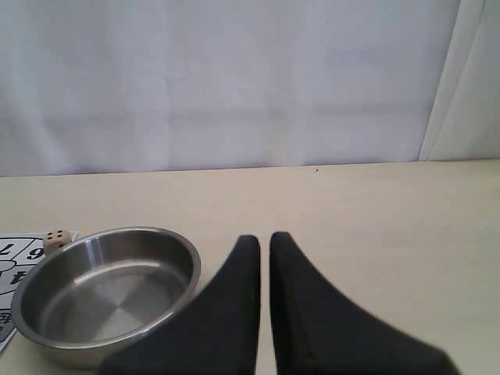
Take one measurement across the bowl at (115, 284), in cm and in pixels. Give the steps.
Real span ≈ 17.5 cm
Opposite edges: (27, 338), (185, 239)
Span in pixels = √((185 − 27)² + (338 − 239)²) = 186 px
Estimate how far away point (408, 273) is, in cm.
45.0
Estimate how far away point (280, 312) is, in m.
0.09
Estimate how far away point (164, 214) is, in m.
0.59
